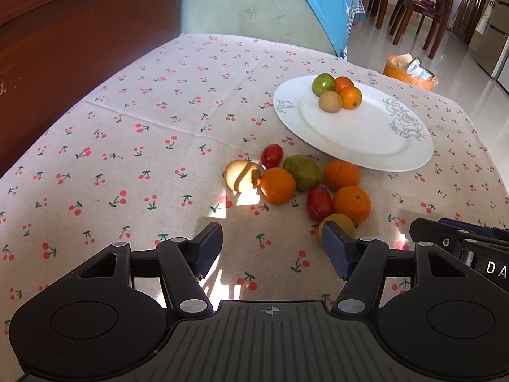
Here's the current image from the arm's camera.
Question: Give me the range from the camera to the white plate.
A) 15 cm
B) 61 cm
C) 30 cm
Answer: C

Question: Is the brown kiwi small enough across to fit a 1 cm opening?
A) No
B) Yes
Answer: A

